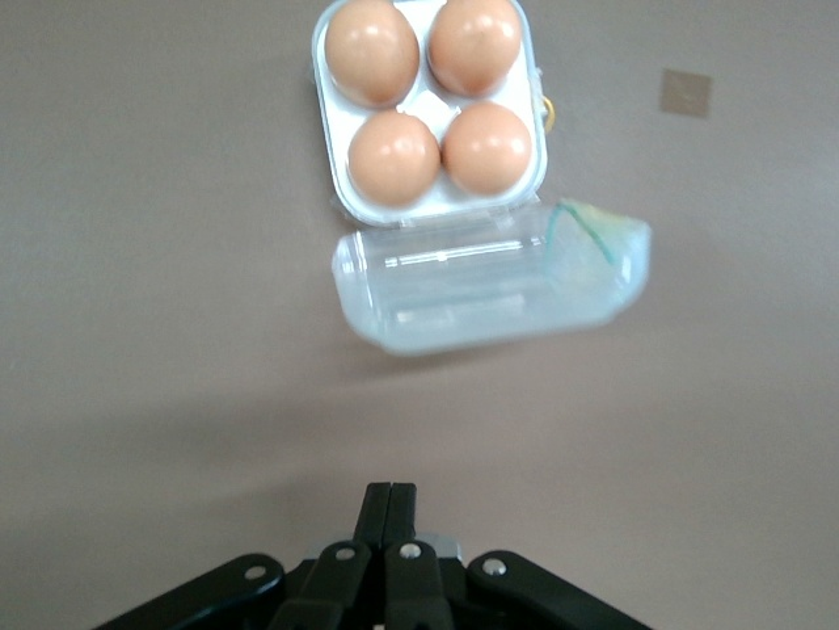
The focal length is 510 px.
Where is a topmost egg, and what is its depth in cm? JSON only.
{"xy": [371, 45], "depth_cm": 20.7}
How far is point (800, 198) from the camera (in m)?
0.29
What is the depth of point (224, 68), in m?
0.26
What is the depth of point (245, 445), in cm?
27.4
